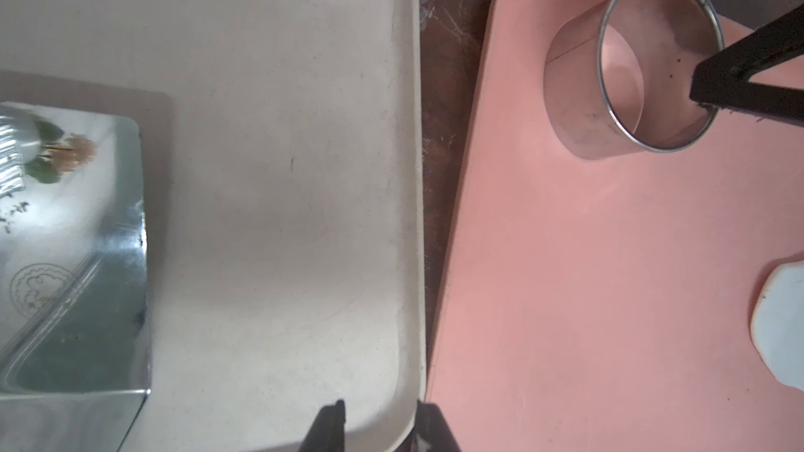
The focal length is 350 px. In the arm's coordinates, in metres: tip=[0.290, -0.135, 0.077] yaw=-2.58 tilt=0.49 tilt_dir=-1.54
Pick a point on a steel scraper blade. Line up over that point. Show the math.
Steel scraper blade: pixel (31, 248)
Going straight down, the gripper lands at: (340, 338)
Error right in the picture ≈ -0.107 m
Error up in the picture ≈ 0.042 m
Picture right, in the arm's axes = (cos(yaw), sin(yaw)) = (cos(-2.58), sin(-2.58)) = (-0.846, -0.533)
Picture up, in the arm's axes = (-sin(yaw), cos(yaw)) = (0.533, -0.846)
Move = error right * picture right + error up * picture up = -0.107 * (-0.846, -0.533) + 0.042 * (0.533, -0.846) = (0.113, 0.021) m
Goal = tip + move = (0.290, -0.135) + (0.113, 0.021) = (0.403, -0.114) m
Distance to move = sqrt(0.113^2 + 0.021^2) = 0.115 m
Lined up before moving (within 0.02 m)? 0.115 >= 0.02, so no
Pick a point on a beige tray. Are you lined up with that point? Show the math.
Beige tray: pixel (260, 184)
Going straight down, the gripper lands at: (340, 338)
Error right in the picture ≈ -0.033 m
Error up in the picture ≈ 0.063 m
Picture right, in the arm's axes = (cos(yaw), sin(yaw)) = (cos(-2.58), sin(-2.58)) = (-0.846, -0.533)
Picture up, in the arm's axes = (-sin(yaw), cos(yaw)) = (0.533, -0.846)
Move = error right * picture right + error up * picture up = -0.033 * (-0.846, -0.533) + 0.063 * (0.533, -0.846) = (0.061, -0.036) m
Goal = tip + move = (0.290, -0.135) + (0.061, -0.036) = (0.351, -0.171) m
Distance to move = sqrt(0.061^2 + (-0.036)^2) = 0.071 m
Lined up (within 0.02 m)? 0.071 >= 0.02, so no
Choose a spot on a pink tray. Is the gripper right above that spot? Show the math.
Pink tray: pixel (585, 346)
Going straight down, the gripper lands at: (340, 338)
Error right in the picture ≈ 0.134 m
Error up in the picture ≈ -0.017 m
Picture right, in the arm's axes = (cos(yaw), sin(yaw)) = (cos(-2.58), sin(-2.58)) = (-0.846, -0.533)
Picture up, in the arm's axes = (-sin(yaw), cos(yaw)) = (0.533, -0.846)
Move = error right * picture right + error up * picture up = 0.134 * (-0.846, -0.533) + (-0.017) * (0.533, -0.846) = (-0.122, -0.057) m
Goal = tip + move = (0.290, -0.135) + (-0.122, -0.057) = (0.168, -0.192) m
Distance to move = sqrt((-0.122)^2 + (-0.057)^2) = 0.135 m
Lined up (within 0.02 m)? 0.135 >= 0.02, so no
